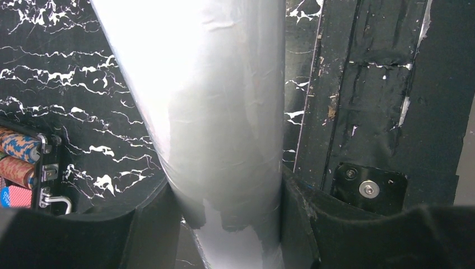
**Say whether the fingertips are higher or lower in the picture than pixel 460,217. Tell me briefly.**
The fingertips are higher in the picture.

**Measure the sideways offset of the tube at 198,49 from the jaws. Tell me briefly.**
Relative to the jaws, the side-to-side position of the tube at 198,49 is 0.006 m left.

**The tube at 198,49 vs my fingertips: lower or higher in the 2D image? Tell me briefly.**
The tube at 198,49 is higher in the 2D image.

